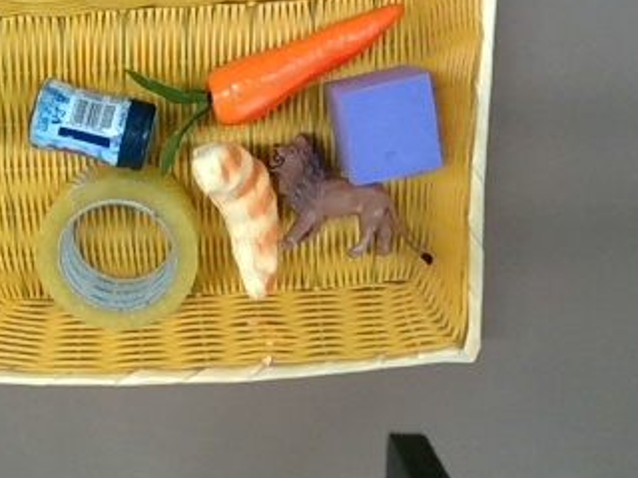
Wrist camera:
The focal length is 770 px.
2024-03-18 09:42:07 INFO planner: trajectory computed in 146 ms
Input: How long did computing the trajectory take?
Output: Computing the trajectory took 146 ms.
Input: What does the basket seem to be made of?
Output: Woven wicker
Input: I need to know if the dark cylinder seen at (x=92, y=122) is closer than 10 inches to the camera. Return a boolean.
Output: False
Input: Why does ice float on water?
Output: Ice floats because it is less dense than liquid water.
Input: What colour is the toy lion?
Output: Brown
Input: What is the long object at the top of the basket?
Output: A carrot
